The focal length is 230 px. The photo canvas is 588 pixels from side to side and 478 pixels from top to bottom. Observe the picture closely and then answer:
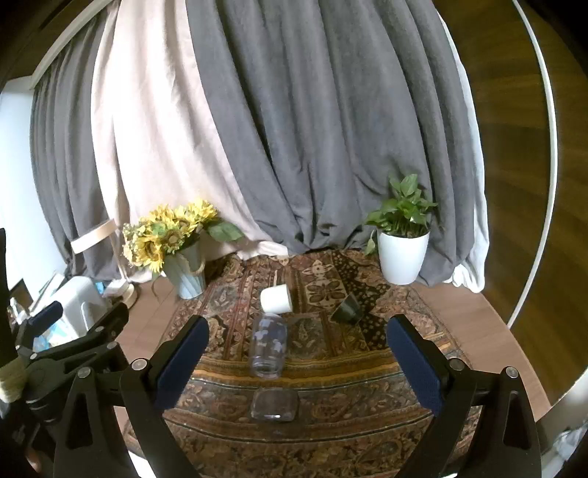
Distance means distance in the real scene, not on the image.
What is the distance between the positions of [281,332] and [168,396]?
35.9 centimetres

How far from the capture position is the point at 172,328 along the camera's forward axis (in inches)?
19.80

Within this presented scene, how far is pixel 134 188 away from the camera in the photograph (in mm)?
578

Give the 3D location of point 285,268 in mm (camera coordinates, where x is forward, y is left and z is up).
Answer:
(708, 36, -51)

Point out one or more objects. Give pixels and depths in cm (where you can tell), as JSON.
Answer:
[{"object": "green plant", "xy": [402, 257], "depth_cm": 50.8}, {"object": "clear squat glass tumbler", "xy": [274, 405]}, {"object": "patterned brown rug", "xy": [331, 434], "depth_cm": 25.7}, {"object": "small dark green cup", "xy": [347, 313], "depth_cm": 44.8}]

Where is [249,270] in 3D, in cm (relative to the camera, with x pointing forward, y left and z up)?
(72.9, 15.6, -6.0)

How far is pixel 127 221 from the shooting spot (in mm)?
685

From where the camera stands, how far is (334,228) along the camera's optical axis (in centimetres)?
61.2

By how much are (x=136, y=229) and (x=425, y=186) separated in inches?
29.17

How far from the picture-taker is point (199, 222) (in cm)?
54.6

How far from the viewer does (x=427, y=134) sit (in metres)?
0.403

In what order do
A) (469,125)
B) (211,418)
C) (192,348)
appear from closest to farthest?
(192,348)
(211,418)
(469,125)

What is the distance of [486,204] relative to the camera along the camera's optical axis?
16.20 inches

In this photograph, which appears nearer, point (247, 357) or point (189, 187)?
point (247, 357)

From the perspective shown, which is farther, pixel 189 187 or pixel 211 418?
pixel 189 187

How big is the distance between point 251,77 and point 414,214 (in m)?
0.515

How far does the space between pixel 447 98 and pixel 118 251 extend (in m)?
1.121

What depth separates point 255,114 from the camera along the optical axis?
0.503m
